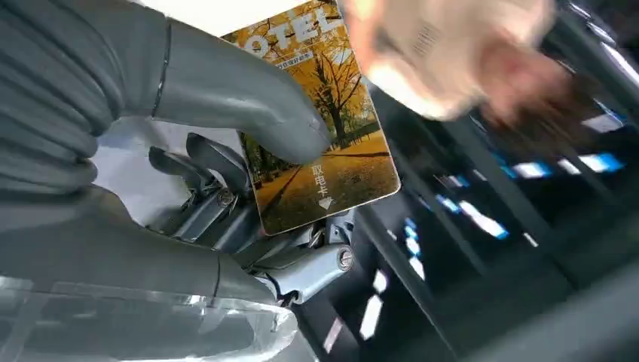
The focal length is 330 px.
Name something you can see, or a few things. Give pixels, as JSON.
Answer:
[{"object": "card", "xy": [349, 172]}]

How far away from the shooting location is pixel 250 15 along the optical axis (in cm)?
54.5
